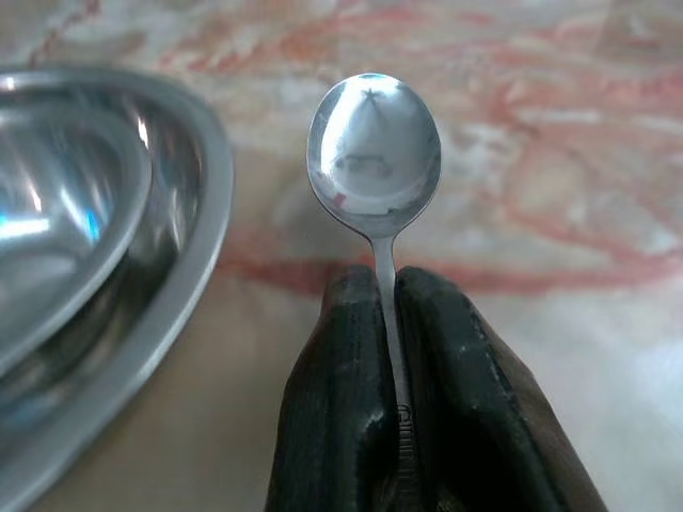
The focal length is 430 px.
Q: Compared with the metal spoon at <377, 154>, is the surface at <610, 408> closer to the camera?
A: Yes
Q: What's the distance from my viewpoint to the surface at <105, 30>?
A: 12.1 inches
Q: Checking: how far is the surface at <521, 344> from my camera right now?
A: 4.5 inches
Q: Which object, the surface at <202, 264> or the surface at <391, 59>, has more distance to the camera?
A: The surface at <391, 59>
Q: How far off is the surface at <6, 230> from whoever took this picture?
A: 5.5 inches
Q: What's the camera's distance to the surface at <671, 120>?
A: 7.1 inches
Q: Could you work out the distance between the surface at <521, 344> and the metal spoon at <377, 154>?
A: 2.7 inches
